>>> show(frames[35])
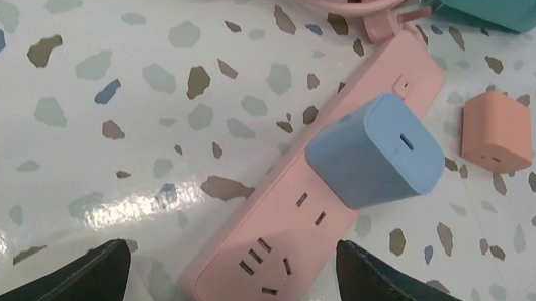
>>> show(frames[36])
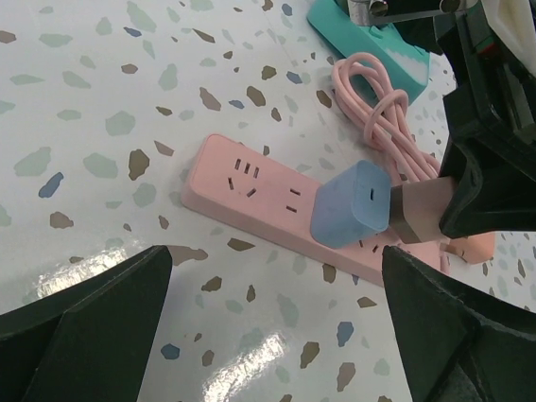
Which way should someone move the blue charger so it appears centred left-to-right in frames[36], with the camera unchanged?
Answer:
left
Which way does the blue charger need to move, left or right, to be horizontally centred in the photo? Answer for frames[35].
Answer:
left
